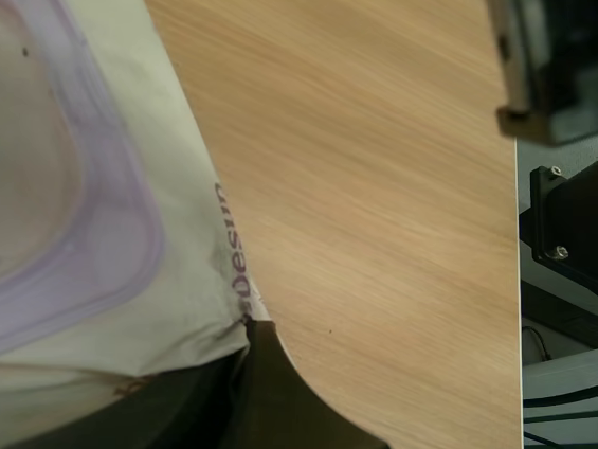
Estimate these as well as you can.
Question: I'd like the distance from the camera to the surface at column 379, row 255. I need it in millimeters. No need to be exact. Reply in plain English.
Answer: 207 millimeters or so.

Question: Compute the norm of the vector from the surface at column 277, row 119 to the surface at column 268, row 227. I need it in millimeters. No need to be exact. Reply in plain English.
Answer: They're about 69 millimeters apart.

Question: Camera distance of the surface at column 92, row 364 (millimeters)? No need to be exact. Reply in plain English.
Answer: Looks like 123 millimeters.

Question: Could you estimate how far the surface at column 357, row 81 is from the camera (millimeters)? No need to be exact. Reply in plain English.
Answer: 268 millimeters or so.

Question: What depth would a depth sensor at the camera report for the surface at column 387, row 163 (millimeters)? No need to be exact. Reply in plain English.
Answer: I'd say 241 millimeters.

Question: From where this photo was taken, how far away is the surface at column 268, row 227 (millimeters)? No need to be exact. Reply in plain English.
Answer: About 191 millimeters.

